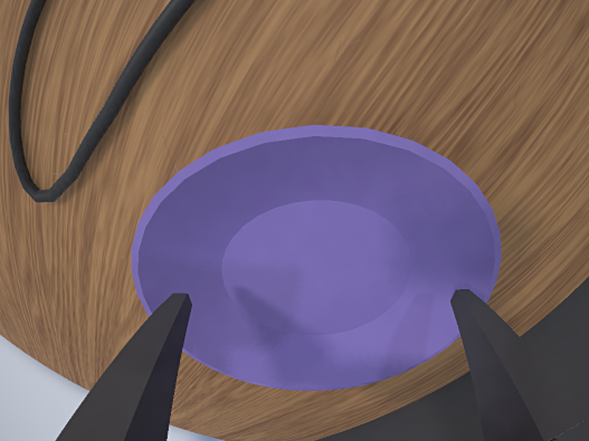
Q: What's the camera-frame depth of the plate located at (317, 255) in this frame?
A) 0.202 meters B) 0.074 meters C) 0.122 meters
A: C
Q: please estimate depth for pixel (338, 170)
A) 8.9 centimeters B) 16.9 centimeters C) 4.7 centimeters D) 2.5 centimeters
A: A
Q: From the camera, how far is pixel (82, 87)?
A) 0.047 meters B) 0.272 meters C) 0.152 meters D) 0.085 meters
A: D
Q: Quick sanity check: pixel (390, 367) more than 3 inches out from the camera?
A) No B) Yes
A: B
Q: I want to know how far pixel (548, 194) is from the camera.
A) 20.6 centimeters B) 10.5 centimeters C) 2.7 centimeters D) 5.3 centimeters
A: B
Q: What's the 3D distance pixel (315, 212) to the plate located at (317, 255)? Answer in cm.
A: 2.1 centimeters.
